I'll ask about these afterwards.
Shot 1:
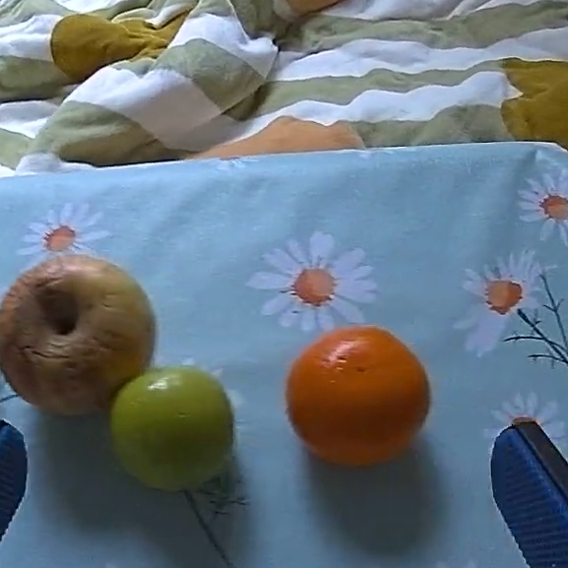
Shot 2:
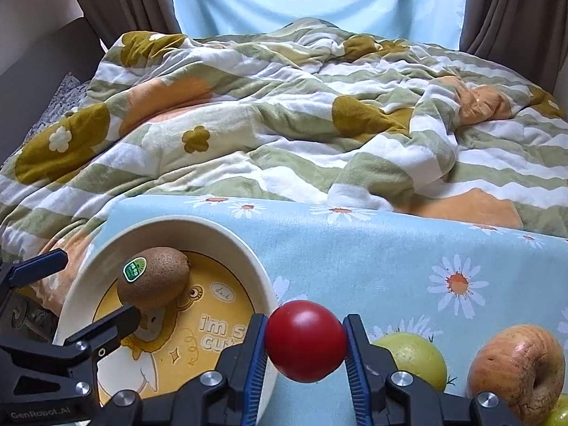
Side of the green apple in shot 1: left.
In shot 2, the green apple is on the right.
